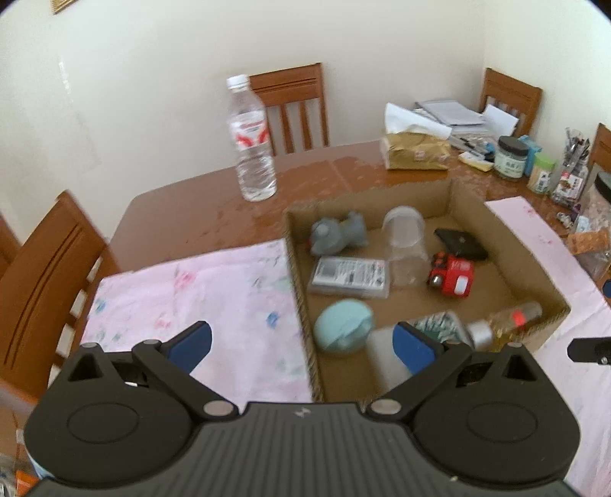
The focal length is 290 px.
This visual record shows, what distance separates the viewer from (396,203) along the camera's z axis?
0.365 meters

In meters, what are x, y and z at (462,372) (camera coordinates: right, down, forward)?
(0.054, 0.039, 0.079)

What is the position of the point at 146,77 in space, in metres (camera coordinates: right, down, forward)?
(-0.643, -0.742, 0.871)

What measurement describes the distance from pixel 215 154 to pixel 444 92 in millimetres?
1190

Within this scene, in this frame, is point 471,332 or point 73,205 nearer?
point 471,332

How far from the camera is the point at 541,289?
0.215 metres

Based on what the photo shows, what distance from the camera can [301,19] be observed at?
2.794 ft

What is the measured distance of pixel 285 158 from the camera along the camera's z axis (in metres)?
0.612

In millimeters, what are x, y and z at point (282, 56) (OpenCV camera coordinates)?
(-81, -819, 956)

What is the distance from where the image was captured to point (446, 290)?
266 millimetres

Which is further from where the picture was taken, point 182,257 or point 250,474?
point 182,257

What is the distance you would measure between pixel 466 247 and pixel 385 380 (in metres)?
0.197

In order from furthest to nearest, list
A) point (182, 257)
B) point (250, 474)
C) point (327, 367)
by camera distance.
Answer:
point (182, 257) → point (327, 367) → point (250, 474)

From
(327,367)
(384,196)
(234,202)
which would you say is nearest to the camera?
(327,367)

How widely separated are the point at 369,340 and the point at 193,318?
0.214 meters

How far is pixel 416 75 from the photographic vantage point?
3.548 feet

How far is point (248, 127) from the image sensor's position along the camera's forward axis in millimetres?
404

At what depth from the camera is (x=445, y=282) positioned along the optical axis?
0.873 feet

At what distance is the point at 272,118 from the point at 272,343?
1053mm

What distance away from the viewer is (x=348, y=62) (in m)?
1.014

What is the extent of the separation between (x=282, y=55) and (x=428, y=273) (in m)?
1.100

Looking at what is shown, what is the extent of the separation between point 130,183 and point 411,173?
4.108 ft

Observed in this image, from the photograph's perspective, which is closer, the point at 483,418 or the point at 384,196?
the point at 483,418
